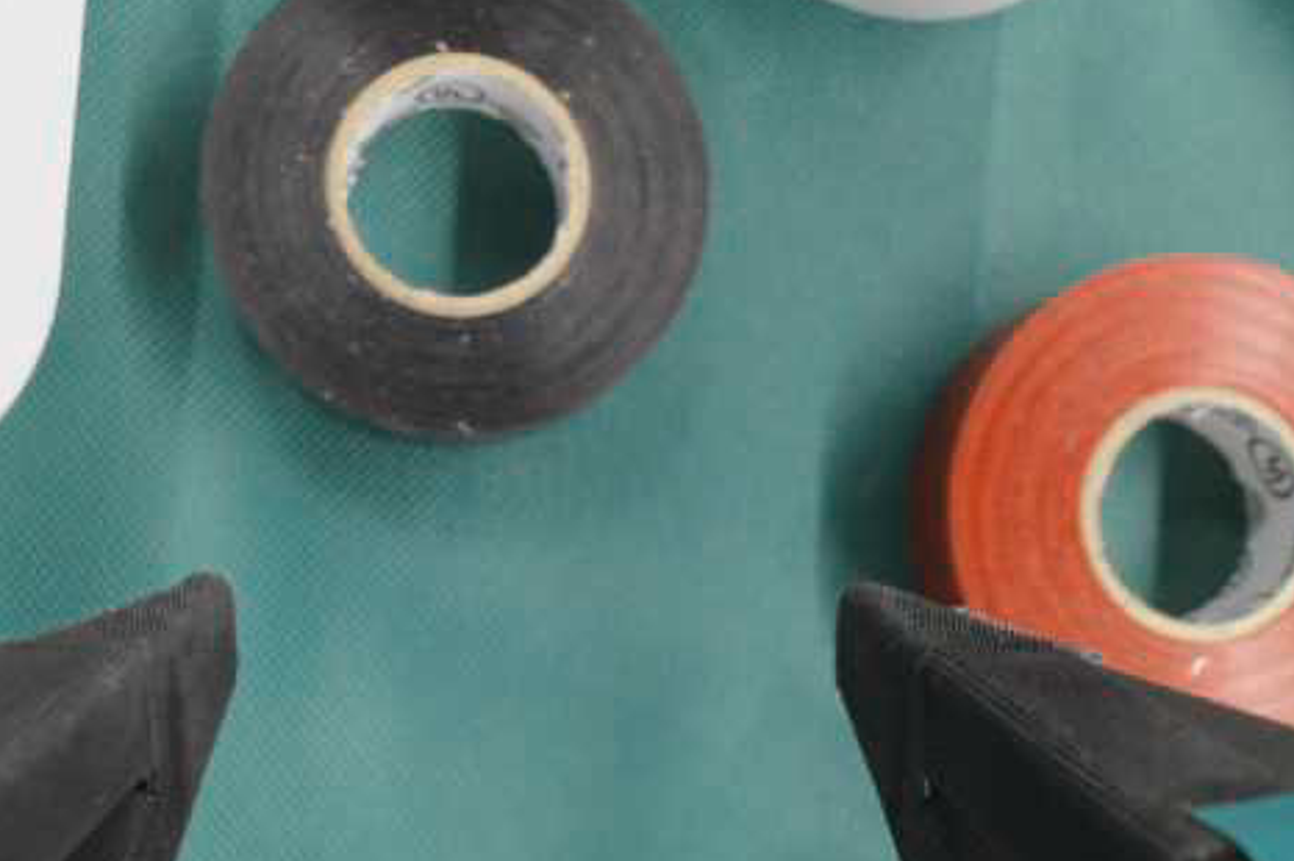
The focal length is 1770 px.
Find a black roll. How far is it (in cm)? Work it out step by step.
Pixel: (448, 20)
Opposite edges: (234, 296), (677, 75)
Apparent size = sqrt((677 - 234)**2 + (296 - 75)**2) = 495 px
Real size ~ 6.9 cm
Depth = focal length * real size / apparent size = 1770 * 6.9 / 495 = 24.7 cm
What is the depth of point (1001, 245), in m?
0.269
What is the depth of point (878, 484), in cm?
26.6
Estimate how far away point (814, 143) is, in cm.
26.7
